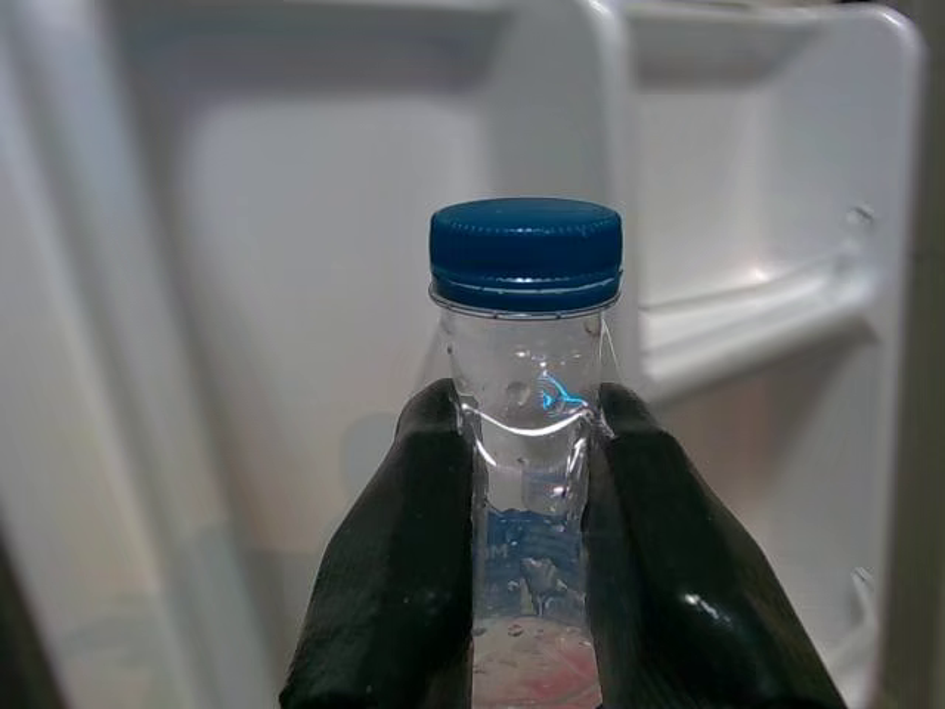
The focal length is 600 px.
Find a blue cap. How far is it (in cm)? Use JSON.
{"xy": [527, 251], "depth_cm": 7.5}
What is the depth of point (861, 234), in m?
0.281
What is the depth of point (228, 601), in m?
0.181
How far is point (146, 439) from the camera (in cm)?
16.1
